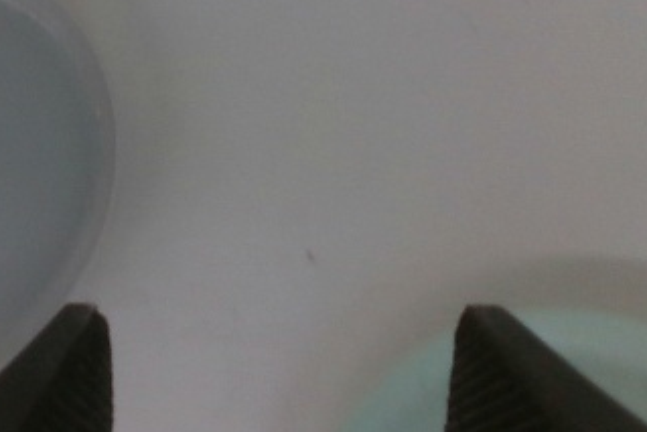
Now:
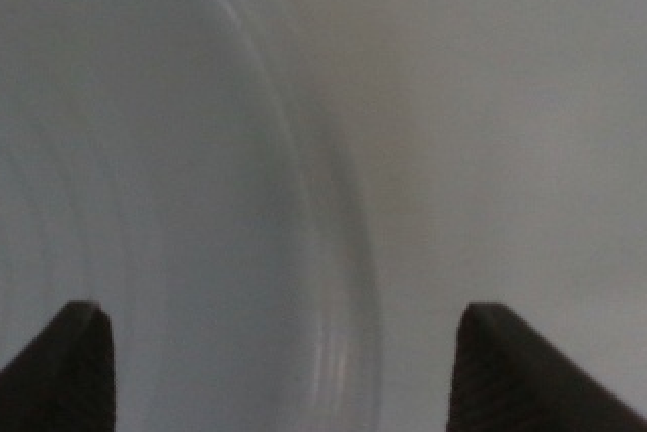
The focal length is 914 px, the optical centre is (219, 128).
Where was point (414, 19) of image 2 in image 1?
[149, 94]
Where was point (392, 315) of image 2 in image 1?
[136, 198]
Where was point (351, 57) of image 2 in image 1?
[126, 107]
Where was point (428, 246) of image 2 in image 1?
[151, 172]
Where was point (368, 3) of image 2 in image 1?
[133, 89]
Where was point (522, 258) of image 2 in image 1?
[183, 175]
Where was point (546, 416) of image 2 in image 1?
on the gripper
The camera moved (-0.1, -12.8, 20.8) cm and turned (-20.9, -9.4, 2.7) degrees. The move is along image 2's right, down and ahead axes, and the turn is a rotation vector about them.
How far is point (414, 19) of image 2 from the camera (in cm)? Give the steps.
In image 1: (149, 94)
Lens distortion: small
With the camera's turn undone = (149, 94) rotated by (20.9, 9.4, -2.7) degrees = (291, -261)
Disparity in y = -261 - 19 = -280 px
Pixels from centre = -261 - 128 = -389 px
Depth = (focal length * move down - pixels from centre * move ahead) / disparity = (914 * (-12.8) - (-389) * 20.8) / (-280) = (-11699.2 - (-8091.2)) / (-280) = -3608 / (-280) = 12.9 cm
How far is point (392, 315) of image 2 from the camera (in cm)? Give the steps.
In image 1: (136, 198)
Lens distortion: small
With the camera's turn undone = (136, 198) rotated by (20.9, 9.4, -2.7) degrees = (283, -143)
Disparity in y = -143 - 315 = -458 px
Pixels from centre = -143 - 128 = -271 px
Depth = (focal length * move down - pixels from centre * move ahead) / disparity = (914 * (-12.8) - (-271) * 20.8) / (-458) = (-11699.2 - (-5636.8)) / (-458) = -6062.4 / (-458) = 13.2 cm
